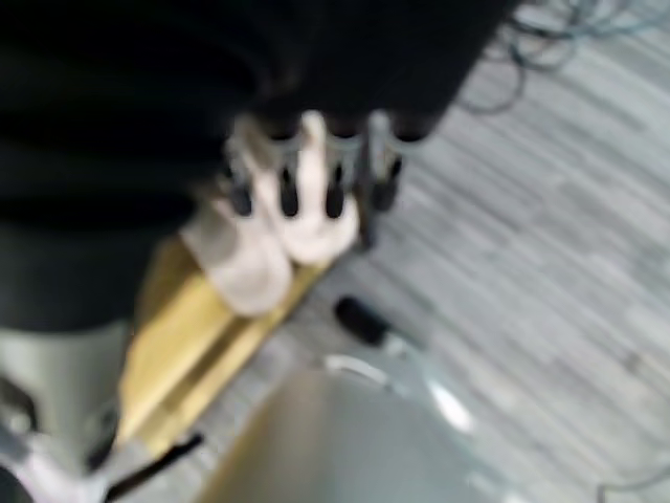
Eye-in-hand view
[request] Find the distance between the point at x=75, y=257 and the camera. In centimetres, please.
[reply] approximately 6.5 centimetres
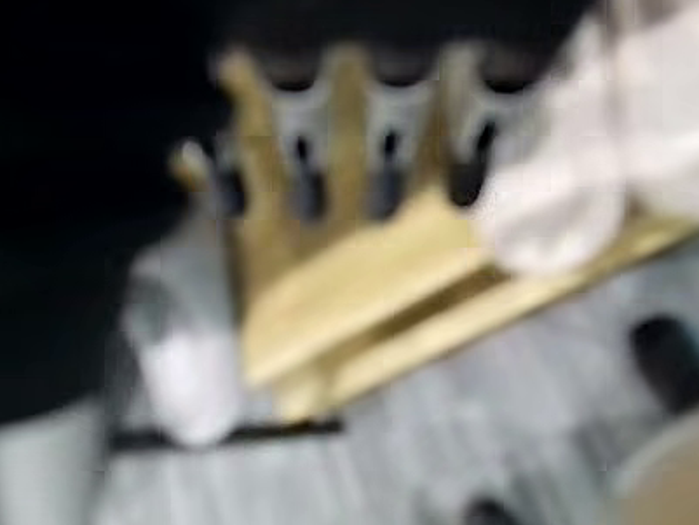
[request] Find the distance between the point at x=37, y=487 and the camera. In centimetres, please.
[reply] approximately 12.1 centimetres
